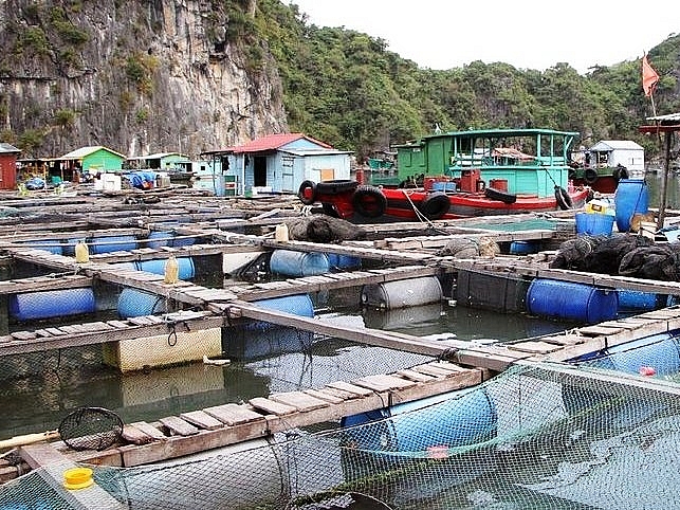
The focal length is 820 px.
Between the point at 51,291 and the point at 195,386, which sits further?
the point at 51,291

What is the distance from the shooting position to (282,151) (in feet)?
97.7

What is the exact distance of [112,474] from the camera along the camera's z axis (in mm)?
4137

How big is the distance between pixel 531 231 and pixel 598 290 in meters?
5.46

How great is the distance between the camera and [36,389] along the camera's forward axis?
845 centimetres

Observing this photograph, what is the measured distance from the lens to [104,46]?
5848 centimetres

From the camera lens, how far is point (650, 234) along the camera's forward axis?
1289 centimetres

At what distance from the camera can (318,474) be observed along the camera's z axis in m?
4.82

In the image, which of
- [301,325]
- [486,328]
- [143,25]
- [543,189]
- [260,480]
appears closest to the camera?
[260,480]

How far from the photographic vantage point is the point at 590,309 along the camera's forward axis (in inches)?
392

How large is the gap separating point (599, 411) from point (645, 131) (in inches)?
358

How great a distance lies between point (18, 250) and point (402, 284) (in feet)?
21.6

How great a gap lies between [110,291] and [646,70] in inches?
376

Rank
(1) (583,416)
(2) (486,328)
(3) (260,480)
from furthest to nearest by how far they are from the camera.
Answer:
(2) (486,328)
(1) (583,416)
(3) (260,480)

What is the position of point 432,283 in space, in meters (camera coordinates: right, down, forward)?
(1.30, 0.40, 11.59)

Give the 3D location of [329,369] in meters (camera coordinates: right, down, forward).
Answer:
(-0.11, 1.20, 8.57)

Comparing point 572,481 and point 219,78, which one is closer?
point 572,481

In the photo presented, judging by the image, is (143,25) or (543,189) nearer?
(543,189)

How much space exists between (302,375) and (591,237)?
5162mm

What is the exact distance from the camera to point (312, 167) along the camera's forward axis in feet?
95.6

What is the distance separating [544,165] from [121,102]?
138ft

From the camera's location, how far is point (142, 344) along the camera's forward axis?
27.8ft

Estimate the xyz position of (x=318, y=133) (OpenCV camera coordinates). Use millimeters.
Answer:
(-1794, -10272, 69501)
